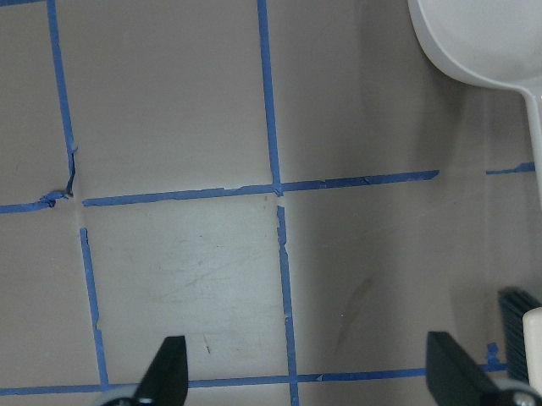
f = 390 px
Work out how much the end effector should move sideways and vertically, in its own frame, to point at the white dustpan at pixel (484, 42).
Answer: Right: 0.217 m; up: 0.204 m.
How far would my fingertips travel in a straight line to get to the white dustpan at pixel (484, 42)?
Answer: 0.412 m.
